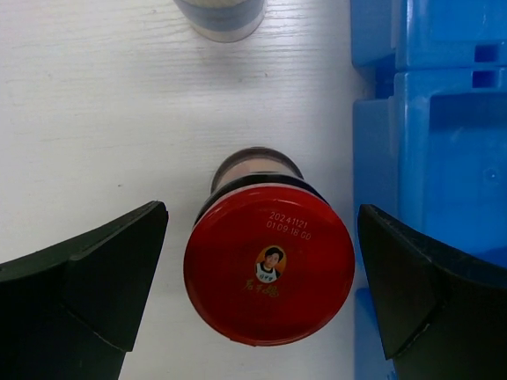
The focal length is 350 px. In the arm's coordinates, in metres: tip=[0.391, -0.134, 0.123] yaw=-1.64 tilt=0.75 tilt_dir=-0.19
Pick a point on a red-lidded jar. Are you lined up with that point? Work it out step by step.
Red-lidded jar: pixel (270, 260)
Going straight down, the gripper lands at: (259, 211)
Gap right in the image ≈ 0.002 m
Gap up in the image ≈ -0.013 m
Image right, in the arm's axes = (cos(yaw), sin(yaw)) = (cos(-1.64), sin(-1.64)) = (-0.069, -0.998)
Image up, in the arm's axes = (-sin(yaw), cos(yaw)) = (0.998, -0.069)
Move = gap right × image right + gap up × image up = 0.002 × (-0.069, -0.998) + (-0.013) × (0.998, -0.069) = (-0.013, -0.001) m
Target = tip + move = (0.391, -0.134) + (-0.013, -0.001) = (0.378, -0.135) m
Length of the move = √((-0.013)² + (-0.001)²) = 0.013 m
Lined up (within 0.02 m)? 0.013 < 0.02, so yes
